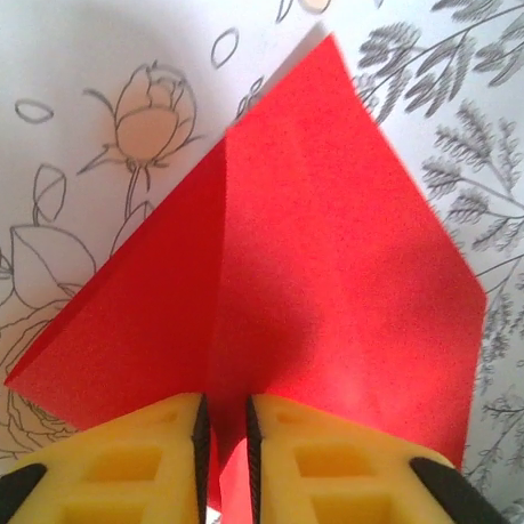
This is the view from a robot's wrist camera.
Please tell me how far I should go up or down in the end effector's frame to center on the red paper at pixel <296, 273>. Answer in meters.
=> up: 0.021
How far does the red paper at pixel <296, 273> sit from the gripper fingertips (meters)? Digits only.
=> 0.036
